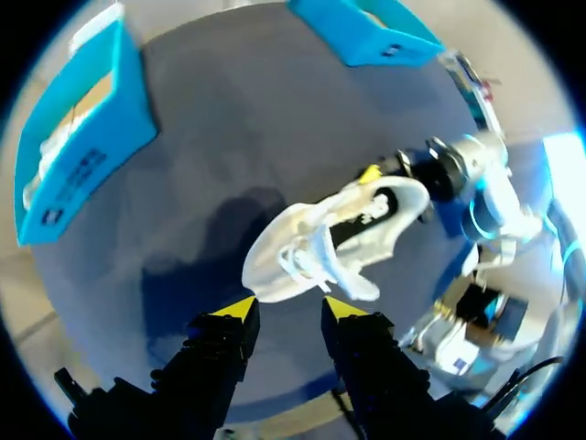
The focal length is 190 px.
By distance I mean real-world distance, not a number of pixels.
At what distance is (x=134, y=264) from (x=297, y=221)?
28.2 centimetres

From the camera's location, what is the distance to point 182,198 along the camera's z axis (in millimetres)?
259

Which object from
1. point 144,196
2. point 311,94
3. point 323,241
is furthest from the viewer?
point 311,94

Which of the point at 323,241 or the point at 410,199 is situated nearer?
the point at 323,241

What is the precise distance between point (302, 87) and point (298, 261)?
0.304m

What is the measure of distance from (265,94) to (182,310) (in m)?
0.392

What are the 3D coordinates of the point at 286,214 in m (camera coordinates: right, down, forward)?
(-0.008, -0.015, 0.282)

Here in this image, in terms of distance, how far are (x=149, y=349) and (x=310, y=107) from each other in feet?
1.832

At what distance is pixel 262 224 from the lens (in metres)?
0.289

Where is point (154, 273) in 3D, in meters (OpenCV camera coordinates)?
(-0.225, 0.081, 0.252)

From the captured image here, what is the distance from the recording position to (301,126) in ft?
0.970

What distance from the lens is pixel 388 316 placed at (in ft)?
1.171

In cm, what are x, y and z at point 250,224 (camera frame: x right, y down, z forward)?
(-6.1, 0.0, 28.5)

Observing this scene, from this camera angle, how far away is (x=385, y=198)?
0.294 metres

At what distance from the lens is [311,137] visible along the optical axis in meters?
0.300

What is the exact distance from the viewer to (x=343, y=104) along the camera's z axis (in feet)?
1.022

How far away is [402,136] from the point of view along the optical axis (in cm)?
34.7

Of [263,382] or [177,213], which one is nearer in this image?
[177,213]

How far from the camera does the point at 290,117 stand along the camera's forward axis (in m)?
0.291

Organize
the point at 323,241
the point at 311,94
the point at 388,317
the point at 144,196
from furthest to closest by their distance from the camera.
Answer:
the point at 388,317, the point at 311,94, the point at 144,196, the point at 323,241

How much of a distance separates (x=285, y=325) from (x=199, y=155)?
0.315 metres

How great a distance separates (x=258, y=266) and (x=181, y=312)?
0.177 meters

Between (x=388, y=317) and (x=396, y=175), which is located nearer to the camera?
(x=396, y=175)
